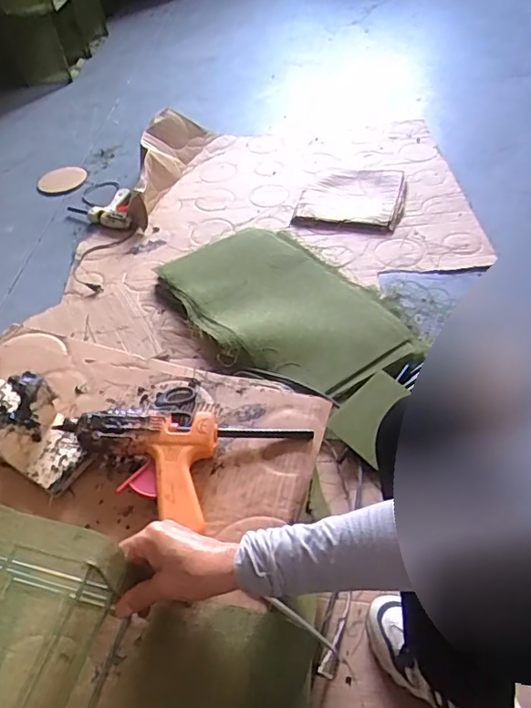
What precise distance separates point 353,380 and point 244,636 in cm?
64.0

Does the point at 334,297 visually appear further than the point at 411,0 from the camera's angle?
No

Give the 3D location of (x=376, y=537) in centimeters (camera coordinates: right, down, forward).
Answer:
(9.1, 15.1, 45.1)

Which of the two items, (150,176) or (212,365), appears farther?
(150,176)

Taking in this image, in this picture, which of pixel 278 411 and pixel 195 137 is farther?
pixel 195 137

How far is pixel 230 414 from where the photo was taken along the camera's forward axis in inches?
26.71

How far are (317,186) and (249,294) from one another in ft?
1.657

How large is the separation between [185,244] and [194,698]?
3.846ft

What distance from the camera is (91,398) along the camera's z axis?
715mm

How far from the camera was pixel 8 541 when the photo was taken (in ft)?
1.461

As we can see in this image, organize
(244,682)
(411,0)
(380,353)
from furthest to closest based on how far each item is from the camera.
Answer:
1. (411,0)
2. (380,353)
3. (244,682)

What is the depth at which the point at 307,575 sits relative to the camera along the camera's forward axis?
458 mm

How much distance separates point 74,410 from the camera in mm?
686

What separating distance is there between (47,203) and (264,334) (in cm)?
95.3

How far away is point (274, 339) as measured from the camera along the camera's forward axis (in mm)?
1134

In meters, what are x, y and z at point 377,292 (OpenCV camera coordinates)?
(0.258, -0.142, 1.264)

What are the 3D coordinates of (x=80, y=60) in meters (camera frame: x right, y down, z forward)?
(-0.781, -1.240, 2.319)

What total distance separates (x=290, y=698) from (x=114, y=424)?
33.3 cm

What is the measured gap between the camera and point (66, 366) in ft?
2.486

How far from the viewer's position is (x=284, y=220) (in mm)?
1504

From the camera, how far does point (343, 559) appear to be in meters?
0.455

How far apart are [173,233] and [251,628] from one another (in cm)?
116.9

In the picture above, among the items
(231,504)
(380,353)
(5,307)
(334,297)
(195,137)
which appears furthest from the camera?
(195,137)
